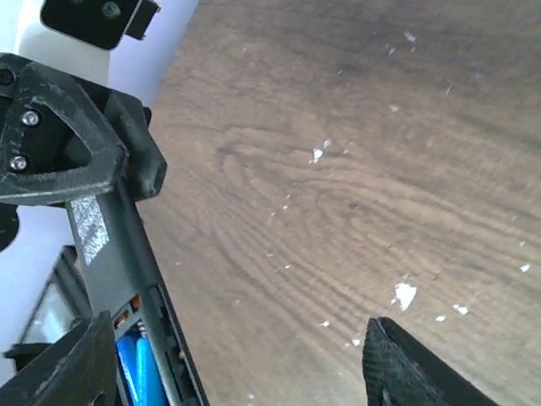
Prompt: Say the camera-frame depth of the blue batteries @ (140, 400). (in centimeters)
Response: 14.6 cm

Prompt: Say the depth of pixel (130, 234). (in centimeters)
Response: 16.9 cm

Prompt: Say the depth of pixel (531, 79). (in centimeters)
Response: 33.7 cm

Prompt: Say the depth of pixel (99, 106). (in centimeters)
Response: 21.1 cm

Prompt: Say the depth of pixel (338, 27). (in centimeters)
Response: 47.2 cm

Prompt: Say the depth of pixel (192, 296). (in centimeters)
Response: 52.0 cm

